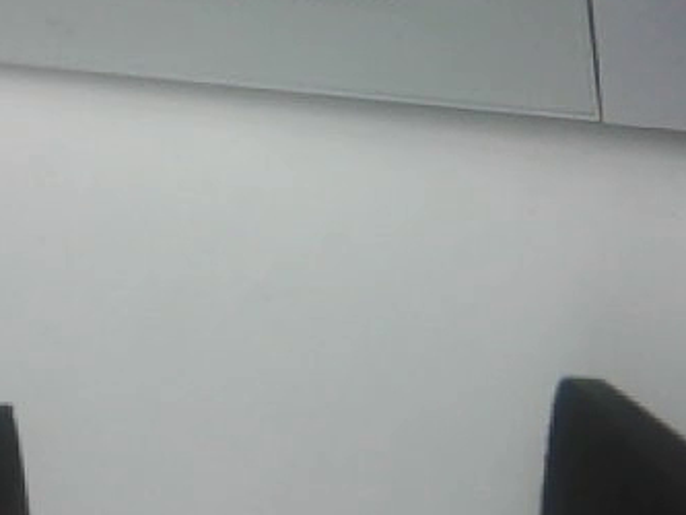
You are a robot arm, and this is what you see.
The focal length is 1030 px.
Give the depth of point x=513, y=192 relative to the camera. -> 0.304 m
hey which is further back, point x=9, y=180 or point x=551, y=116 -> Point x=9, y=180
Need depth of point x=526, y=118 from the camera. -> 0.315 m
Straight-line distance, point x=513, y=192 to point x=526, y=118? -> 0.026 m
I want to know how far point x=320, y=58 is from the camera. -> 0.296 m
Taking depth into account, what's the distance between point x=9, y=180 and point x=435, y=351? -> 0.167 m
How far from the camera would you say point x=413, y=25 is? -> 0.270 m
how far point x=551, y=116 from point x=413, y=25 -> 0.047 m
